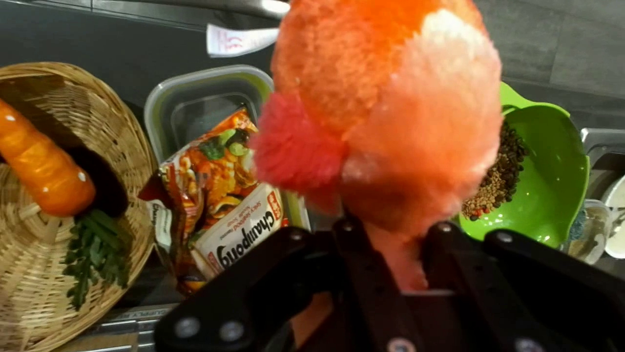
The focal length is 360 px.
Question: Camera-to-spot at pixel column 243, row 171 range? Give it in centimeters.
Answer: 31.4

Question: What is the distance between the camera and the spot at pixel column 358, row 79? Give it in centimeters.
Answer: 11.1

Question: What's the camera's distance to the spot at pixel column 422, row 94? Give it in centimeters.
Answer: 10.9

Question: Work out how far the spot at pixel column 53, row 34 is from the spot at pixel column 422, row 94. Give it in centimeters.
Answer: 33.0

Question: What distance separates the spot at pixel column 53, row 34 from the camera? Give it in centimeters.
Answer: 30.1

